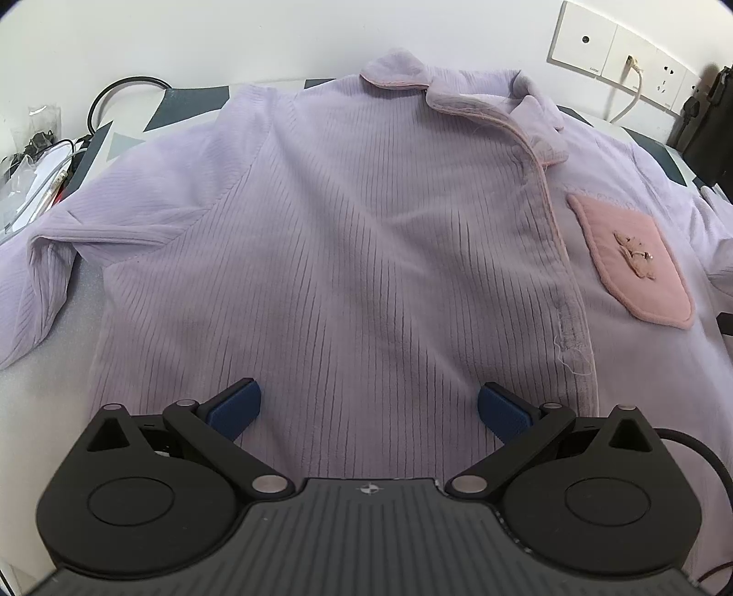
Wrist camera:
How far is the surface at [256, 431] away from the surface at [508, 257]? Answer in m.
0.150 metres
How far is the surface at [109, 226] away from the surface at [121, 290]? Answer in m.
0.047 metres
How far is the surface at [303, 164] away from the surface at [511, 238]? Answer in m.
0.146 metres
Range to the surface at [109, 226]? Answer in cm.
16.6 centimetres
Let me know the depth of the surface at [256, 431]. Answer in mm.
139 millimetres
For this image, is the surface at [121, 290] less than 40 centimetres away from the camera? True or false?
true
